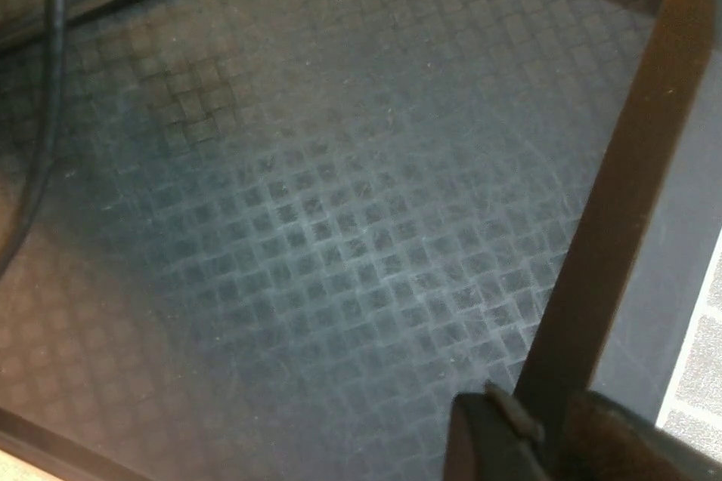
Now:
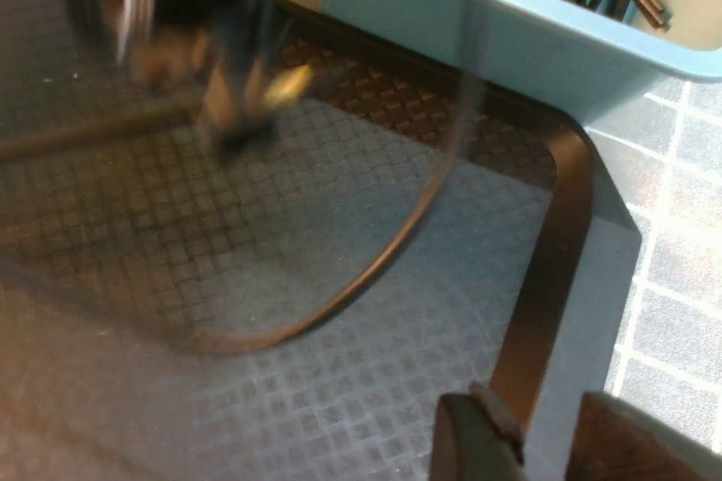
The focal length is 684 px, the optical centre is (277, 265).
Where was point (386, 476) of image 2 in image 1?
[438, 367]
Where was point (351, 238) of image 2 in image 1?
[403, 84]
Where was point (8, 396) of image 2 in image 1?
[5, 282]
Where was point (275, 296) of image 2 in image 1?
[310, 159]
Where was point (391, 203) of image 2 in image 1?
[453, 37]
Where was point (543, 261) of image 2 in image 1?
[641, 110]
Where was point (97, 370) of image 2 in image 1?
[104, 251]
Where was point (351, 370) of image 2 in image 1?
[401, 247]
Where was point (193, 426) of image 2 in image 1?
[219, 313]
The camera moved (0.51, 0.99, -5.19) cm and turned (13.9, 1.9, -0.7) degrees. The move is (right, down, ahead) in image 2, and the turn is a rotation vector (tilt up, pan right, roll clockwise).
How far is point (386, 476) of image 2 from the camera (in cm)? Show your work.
In image 1: (438, 367)
Lens distortion: small
Corrected for the turn = (438, 367) rotated by (-13.9, -1.9, 0.7) degrees = (422, 547)
Shift in y = 547 − 476 = 71 px
Pixels from centre = 547 − 265 = 282 px
Depth = (focal length × move down − pixels from centre × move ahead) ÷ shift = (684 × 0.99 − 282 × (-5.19)) ÷ 71 = (677.16 − (-1463.58)) ÷ 71 = 2140.74 ÷ 71 = 30.2 cm
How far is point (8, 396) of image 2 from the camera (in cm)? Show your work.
In image 1: (5, 282)
Lens distortion: small
Corrected for the turn = (5, 282) rotated by (-13.9, -1.9, 0.7) degrees = (-33, 450)
Shift in y = 450 − 396 = 54 px
Pixels from centre = 450 − 265 = 185 px
Depth = (focal length × move down − pixels from centre × move ahead) ÷ shift = (684 × 0.99 − 185 × (-5.19)) ÷ 54 = (677.16 − (-960.15)) ÷ 54 = 1637.31 ÷ 54 = 30.3 cm
